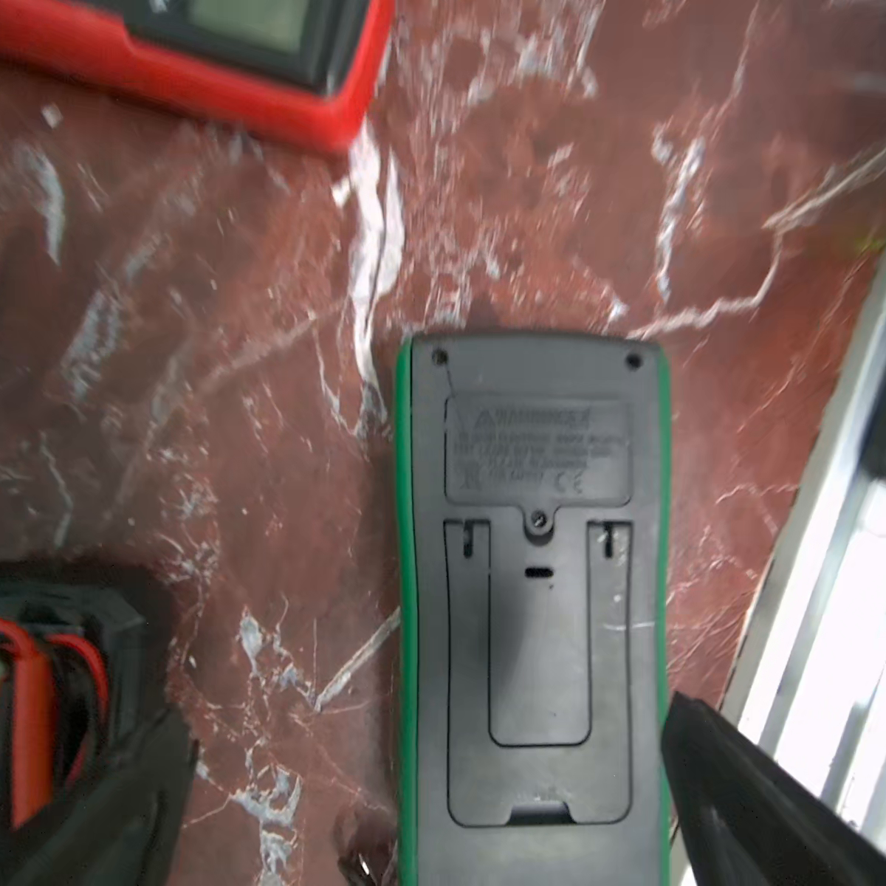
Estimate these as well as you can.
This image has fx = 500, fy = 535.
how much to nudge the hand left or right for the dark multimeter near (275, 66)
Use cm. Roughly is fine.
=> left by 5
